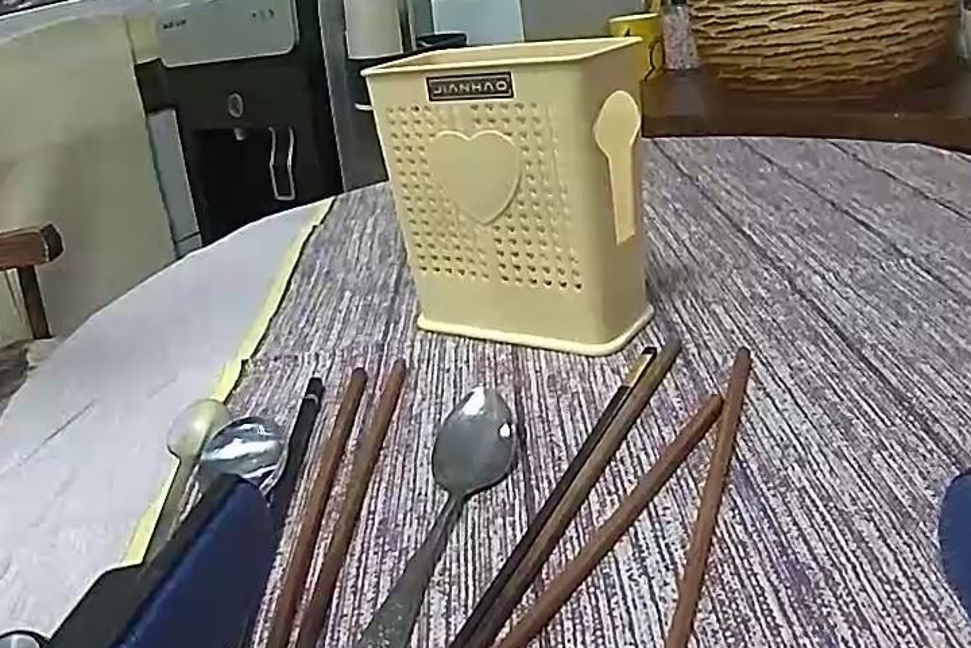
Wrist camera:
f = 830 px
1. What's the spatial distance between the round brown wooden chopstick at 619,520 and the long brown wooden chopstick at 395,380?
~16.9 cm
2. Set the gripper width for the cream perforated utensil holder: how wide is it?
~13.8 cm
3. Tell me which of the round brown wooden chopstick at 619,520 and the long brown wooden chopstick at 395,380 sits nearer to the lens.
the round brown wooden chopstick
